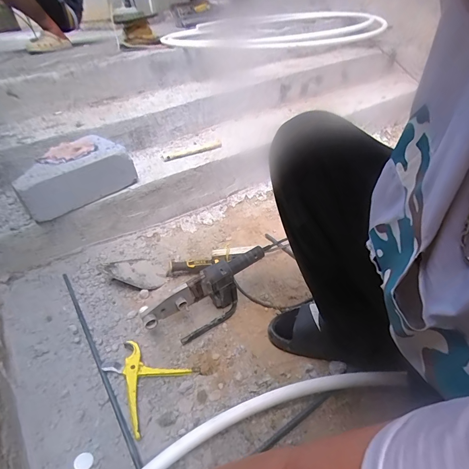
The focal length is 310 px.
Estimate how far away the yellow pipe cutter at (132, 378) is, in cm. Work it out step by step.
Opposite edges: (192, 369), (135, 439)
Real size across the line of sight: about 18.6 cm
Size in pixels = sqrt((192 - 135)^2 + (439 - 369)^2) = 90 px
Depth = focal length * real size / size in pixels = 310 * 18.6 / 90 = 64.1 cm
